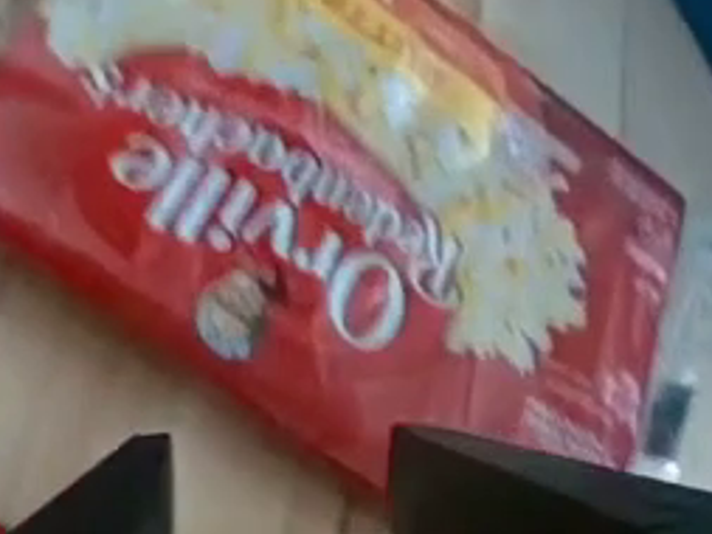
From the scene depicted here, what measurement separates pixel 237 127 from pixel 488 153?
5.4 centimetres

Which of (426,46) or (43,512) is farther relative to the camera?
(426,46)

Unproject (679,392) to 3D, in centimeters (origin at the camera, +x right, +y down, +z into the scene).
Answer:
(7.0, 2.8, 21.5)

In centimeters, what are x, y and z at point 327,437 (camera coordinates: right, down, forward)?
(-0.5, 2.6, 14.1)

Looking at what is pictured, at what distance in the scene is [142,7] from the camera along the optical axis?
14.8 centimetres

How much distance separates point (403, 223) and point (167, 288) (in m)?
0.047

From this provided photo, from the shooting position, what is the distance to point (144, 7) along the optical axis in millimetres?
149

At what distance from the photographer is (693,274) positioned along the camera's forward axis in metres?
0.237

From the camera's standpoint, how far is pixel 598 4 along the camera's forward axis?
263 mm

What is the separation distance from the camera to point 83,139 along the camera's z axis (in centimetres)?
13.5

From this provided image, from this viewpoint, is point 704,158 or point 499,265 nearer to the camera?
point 499,265

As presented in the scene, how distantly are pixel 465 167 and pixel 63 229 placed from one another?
0.079 metres

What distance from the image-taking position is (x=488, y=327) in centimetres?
16.4

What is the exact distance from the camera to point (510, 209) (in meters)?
0.178

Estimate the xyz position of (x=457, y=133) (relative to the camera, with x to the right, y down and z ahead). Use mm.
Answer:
(18, -25, 178)

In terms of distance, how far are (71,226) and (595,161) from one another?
113 mm

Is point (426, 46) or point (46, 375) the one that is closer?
point (46, 375)

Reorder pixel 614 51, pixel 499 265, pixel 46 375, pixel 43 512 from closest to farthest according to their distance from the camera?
pixel 43 512 < pixel 46 375 < pixel 499 265 < pixel 614 51

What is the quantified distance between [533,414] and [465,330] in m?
0.019

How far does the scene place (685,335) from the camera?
22.4 cm

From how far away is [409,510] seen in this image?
0.310 ft

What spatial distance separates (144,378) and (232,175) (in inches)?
1.39

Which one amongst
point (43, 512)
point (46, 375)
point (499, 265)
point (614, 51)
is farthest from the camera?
point (614, 51)
